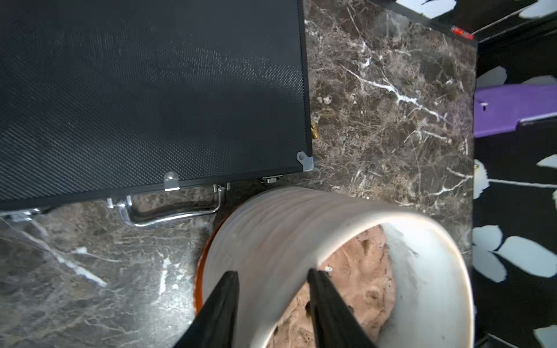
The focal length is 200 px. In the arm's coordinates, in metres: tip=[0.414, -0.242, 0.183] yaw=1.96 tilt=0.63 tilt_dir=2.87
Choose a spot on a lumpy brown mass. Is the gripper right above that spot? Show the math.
Lumpy brown mass: at (372, 277)
Spot straight below the gripper: (273, 279)
Error right in the image ≈ 0.124 m
Error up in the image ≈ -0.046 m
Image right, in the arm's axes = (cos(yaw), sin(yaw)) = (cos(1.96), sin(1.96)) = (-0.379, 0.925)
Image up, in the arm's axes = (-sin(yaw), cos(yaw)) = (-0.925, -0.379)
Move = error right × image right + error up × image up = 0.124 × (-0.379, 0.925) + (-0.046) × (-0.925, -0.379) = (-0.004, 0.132) m
New position = tip + move = (0.414, -0.242) + (-0.004, 0.132) = (0.410, -0.110) m
Length of the move = √((-0.004)² + 0.132²) = 0.132 m
Lined up (within 0.02 m)? 0.132 ≥ 0.02, so no
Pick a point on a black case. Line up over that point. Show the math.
Black case: at (144, 88)
Spot straight below the gripper: (273, 279)
Error right in the image ≈ -0.071 m
Error up in the image ≈ 0.114 m
Image right, in the arm's axes = (cos(yaw), sin(yaw)) = (cos(1.96), sin(1.96)) = (-0.379, 0.925)
Image up, in the arm's axes = (-sin(yaw), cos(yaw)) = (-0.925, -0.379)
Move = error right × image right + error up × image up = -0.071 × (-0.379, 0.925) + 0.114 × (-0.925, -0.379) = (-0.079, -0.109) m
New position = tip + move = (0.414, -0.242) + (-0.079, -0.109) = (0.335, -0.351) m
Length of the move = √((-0.079)² + (-0.109)²) = 0.135 m
Lined up before moving (within 0.02 m)? 0.135 ≥ 0.02, so no
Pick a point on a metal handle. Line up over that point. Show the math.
Metal handle: at (136, 221)
Spot straight below the gripper: (273, 279)
Error right in the image ≈ -0.088 m
Error up in the image ≈ -0.002 m
Image right, in the arm's axes = (cos(yaw), sin(yaw)) = (cos(1.96), sin(1.96)) = (-0.379, 0.925)
Image up, in the arm's axes = (-sin(yaw), cos(yaw)) = (-0.925, -0.379)
Move = error right × image right + error up × image up = -0.088 × (-0.379, 0.925) + (-0.002) × (-0.925, -0.379) = (0.035, -0.081) m
New position = tip + move = (0.414, -0.242) + (0.035, -0.081) = (0.449, -0.323) m
Length of the move = √(0.035² + (-0.081)²) = 0.088 m
Lined up before moving (within 0.02 m)? 0.088 ≥ 0.02, so no
